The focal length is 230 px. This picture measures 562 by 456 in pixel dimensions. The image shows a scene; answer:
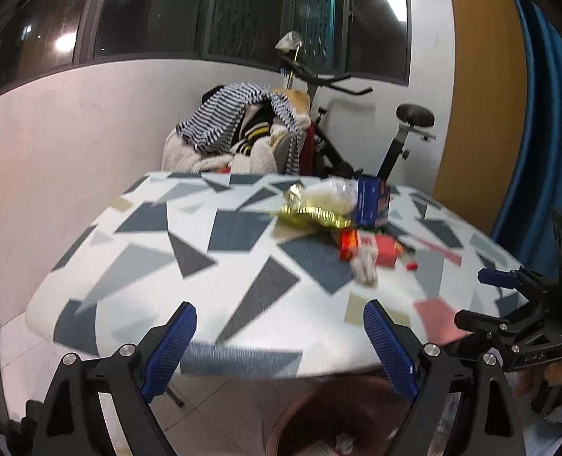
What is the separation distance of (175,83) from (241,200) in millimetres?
904

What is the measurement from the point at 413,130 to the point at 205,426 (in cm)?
141.5

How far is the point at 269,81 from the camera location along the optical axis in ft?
4.586

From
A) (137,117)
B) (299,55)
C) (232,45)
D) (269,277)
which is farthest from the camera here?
(299,55)

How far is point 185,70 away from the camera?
91.4 centimetres

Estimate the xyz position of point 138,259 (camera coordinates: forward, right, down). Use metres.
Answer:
(0.288, -0.205, 0.043)

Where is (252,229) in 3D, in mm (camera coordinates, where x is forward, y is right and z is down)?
(388, -48, 2)

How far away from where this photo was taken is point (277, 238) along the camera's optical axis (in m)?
0.370

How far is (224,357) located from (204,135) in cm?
92.0

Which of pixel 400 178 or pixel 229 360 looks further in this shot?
pixel 400 178

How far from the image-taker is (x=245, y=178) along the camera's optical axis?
2.094 feet

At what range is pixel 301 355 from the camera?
194 millimetres

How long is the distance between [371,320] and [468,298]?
11.57 inches

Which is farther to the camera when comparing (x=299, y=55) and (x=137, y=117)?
(x=299, y=55)

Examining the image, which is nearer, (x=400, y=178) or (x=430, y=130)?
(x=430, y=130)

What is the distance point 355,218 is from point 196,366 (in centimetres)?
32.9

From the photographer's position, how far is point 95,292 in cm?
21.9

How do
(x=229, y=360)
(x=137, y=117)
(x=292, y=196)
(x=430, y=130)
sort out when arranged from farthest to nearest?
(x=430, y=130)
(x=137, y=117)
(x=292, y=196)
(x=229, y=360)

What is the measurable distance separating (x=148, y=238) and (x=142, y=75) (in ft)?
3.082

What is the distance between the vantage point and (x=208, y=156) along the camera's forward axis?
932 millimetres

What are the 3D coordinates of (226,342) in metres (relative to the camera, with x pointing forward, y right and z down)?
(0.197, -0.052, 0.109)

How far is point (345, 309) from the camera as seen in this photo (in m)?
0.247

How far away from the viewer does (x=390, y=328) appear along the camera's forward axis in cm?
8.4
